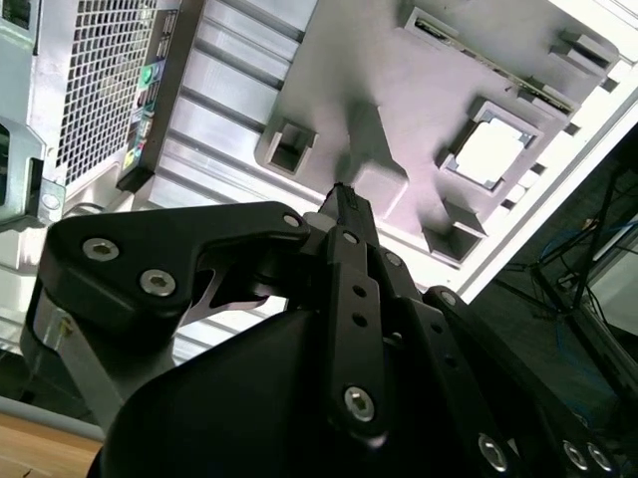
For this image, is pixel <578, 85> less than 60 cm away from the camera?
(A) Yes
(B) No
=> (A)
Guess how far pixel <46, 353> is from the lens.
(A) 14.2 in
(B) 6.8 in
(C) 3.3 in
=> (C)
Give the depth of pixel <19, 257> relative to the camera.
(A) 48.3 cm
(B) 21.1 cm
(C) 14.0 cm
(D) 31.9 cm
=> (B)
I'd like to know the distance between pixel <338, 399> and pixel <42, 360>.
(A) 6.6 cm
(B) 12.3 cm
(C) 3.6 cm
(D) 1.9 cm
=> (A)
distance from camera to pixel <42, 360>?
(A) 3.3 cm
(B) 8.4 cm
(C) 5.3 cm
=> (B)
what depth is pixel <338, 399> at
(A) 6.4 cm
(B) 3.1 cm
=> (A)
